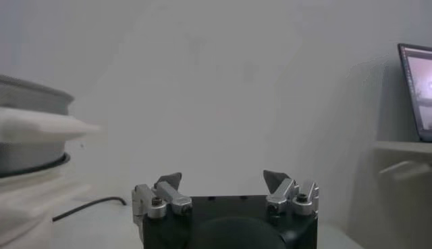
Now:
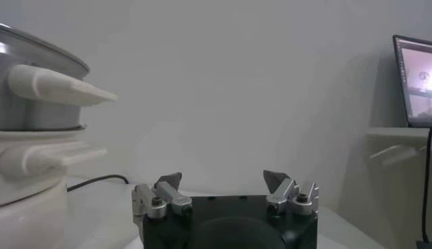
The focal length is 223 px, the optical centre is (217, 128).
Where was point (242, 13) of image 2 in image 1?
[239, 26]
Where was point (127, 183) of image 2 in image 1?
[125, 204]
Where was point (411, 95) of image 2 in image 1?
[421, 107]
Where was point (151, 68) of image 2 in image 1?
[148, 86]
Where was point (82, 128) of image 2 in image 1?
[67, 159]
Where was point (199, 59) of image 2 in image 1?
[196, 75]
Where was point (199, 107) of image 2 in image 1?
[197, 125]
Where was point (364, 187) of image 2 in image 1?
[375, 204]
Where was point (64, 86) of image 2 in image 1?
[30, 129]
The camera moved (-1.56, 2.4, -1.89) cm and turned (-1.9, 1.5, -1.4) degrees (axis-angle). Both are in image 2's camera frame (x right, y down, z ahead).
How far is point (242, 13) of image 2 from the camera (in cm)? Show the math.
Same point in image 1: (239, 26)
Lens distortion: small
With the camera's turn undone = (239, 26) rotated by (1.9, -1.5, 1.4) degrees = (236, 18)
Shift in x = 236 − 242 = -6 px, too small to triangulate
Estimated depth ≈ 55.6 cm
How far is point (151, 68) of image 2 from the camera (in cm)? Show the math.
Same point in image 1: (148, 86)
Lens distortion: small
With the camera's turn undone = (148, 86) rotated by (1.9, -1.5, 1.4) degrees = (142, 76)
Shift in x = 142 − 151 = -9 px, too small to triangulate
Estimated depth ≈ 54.2 cm
